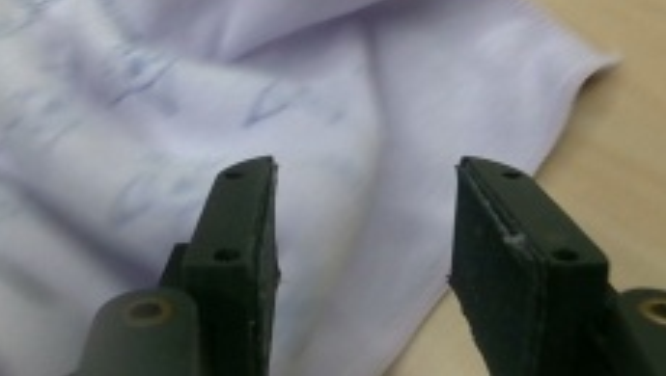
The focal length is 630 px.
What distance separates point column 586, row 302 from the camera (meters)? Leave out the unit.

0.073

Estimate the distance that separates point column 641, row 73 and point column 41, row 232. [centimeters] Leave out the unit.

18.7

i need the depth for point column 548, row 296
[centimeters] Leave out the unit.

7.3

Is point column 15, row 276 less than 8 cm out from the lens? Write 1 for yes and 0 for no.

0

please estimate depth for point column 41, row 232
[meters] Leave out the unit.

0.175

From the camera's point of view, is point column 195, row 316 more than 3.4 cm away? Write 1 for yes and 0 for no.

1

